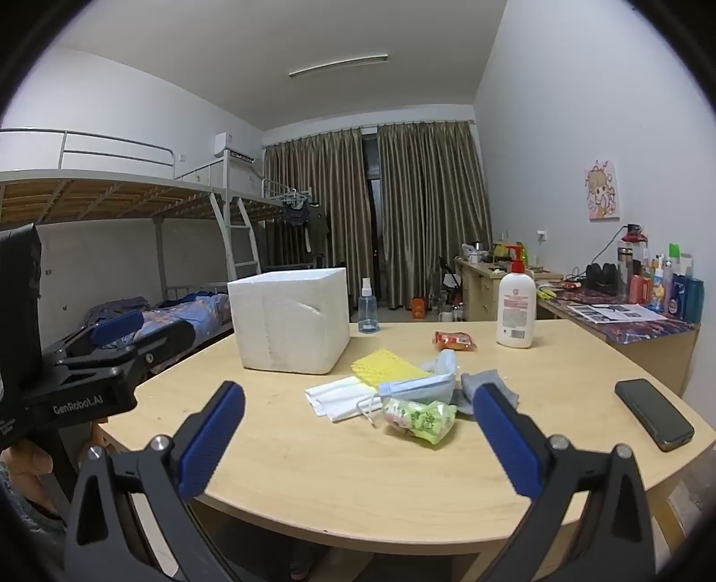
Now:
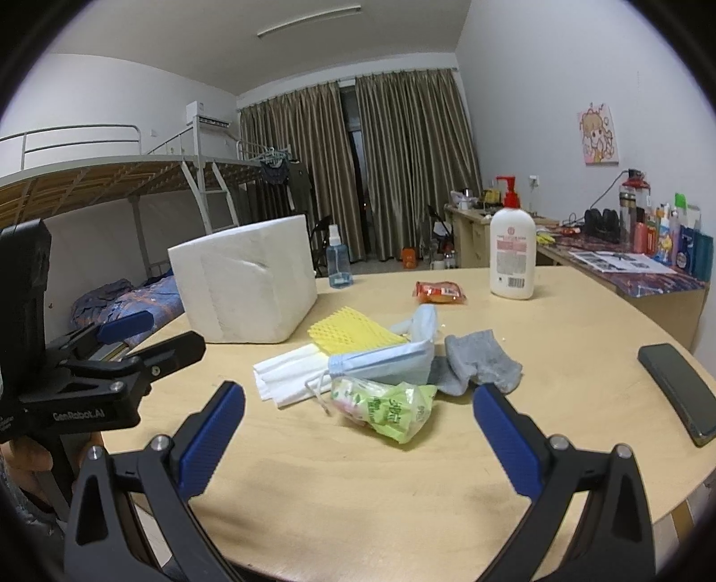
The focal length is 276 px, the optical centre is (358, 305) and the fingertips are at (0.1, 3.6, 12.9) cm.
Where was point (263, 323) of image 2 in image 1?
[312, 356]
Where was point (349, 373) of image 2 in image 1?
[394, 395]
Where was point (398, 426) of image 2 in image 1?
[431, 431]
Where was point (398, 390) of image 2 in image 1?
[432, 406]
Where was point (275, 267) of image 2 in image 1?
[327, 311]
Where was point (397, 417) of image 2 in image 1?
[431, 424]
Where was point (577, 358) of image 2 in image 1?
[565, 391]
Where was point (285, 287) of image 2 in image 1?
[332, 328]
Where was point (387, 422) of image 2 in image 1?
[424, 428]
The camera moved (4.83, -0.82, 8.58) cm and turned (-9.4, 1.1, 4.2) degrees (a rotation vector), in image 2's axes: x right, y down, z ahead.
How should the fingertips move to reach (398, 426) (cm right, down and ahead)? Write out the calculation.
In image 1: (431, 431)
Lens distortion: too large to triangulate
Depth by eye: about 18.4 cm
Right of the camera: about 2.9 cm
Down from the camera: about 8.8 cm
Offset = (right, down, depth) - fingertips = (2.9, 8.8, 18.4) - (0.1, 3.6, 12.9) = (2.8, 5.2, 5.5) cm
Is that point where the fingertips would close? no
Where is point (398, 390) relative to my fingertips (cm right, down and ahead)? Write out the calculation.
In image 1: (432, 406)
Lens distortion: too large to triangulate
Depth by eye: about 19.2 cm
Right of the camera: about 3.0 cm
Down from the camera: about 6.2 cm
Offset = (right, down, depth) - fingertips = (3.0, 6.2, 19.2) - (0.1, 3.6, 12.9) = (2.9, 2.6, 6.3) cm
Is that point where the fingertips would close? no
